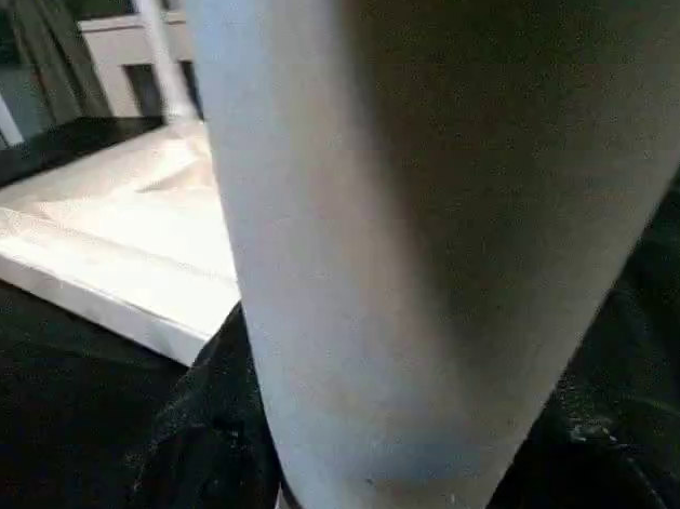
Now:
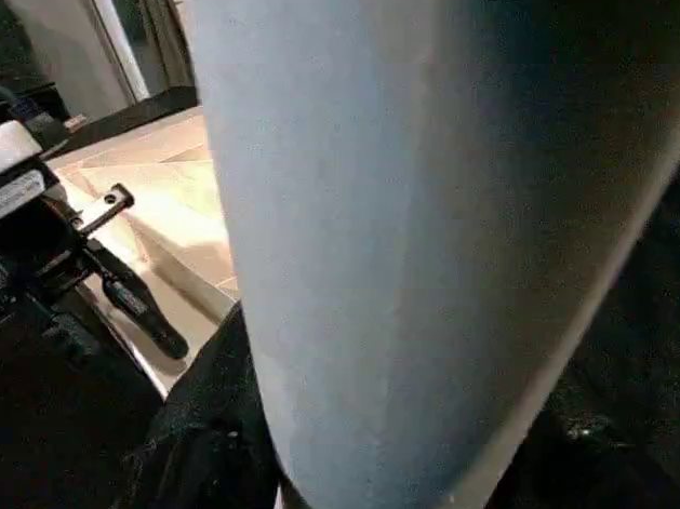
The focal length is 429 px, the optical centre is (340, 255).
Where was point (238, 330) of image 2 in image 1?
on the gripper
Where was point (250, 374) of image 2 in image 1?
on the gripper
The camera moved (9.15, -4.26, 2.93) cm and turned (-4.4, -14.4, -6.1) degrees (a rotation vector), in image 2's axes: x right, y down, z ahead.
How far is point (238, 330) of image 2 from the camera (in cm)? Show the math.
Same point in image 1: it moves with the camera, so can't triangulate
Depth ≈ 9.0 cm
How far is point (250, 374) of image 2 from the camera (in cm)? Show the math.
Same point in image 1: it moves with the camera, so can't triangulate
Depth ≈ 8.1 cm
